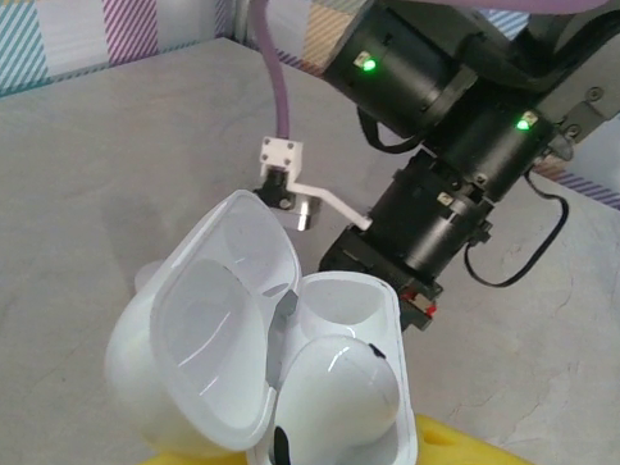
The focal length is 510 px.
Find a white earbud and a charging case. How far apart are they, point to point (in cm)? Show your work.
White earbud: pixel (338, 402), depth ≈ 5.8 cm
Charging case: pixel (208, 338), depth ≈ 6.3 cm
Difference across the image ≈ 1.7 cm
Depth difference = 6.3 - 5.8 = 0.5 cm
Straight-line distance = √(difference across the image² + depth difference²) = √(1.7² + 0.5²) = 1.8 cm
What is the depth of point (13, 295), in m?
0.34
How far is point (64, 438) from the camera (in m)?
0.28
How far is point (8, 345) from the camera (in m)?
0.31
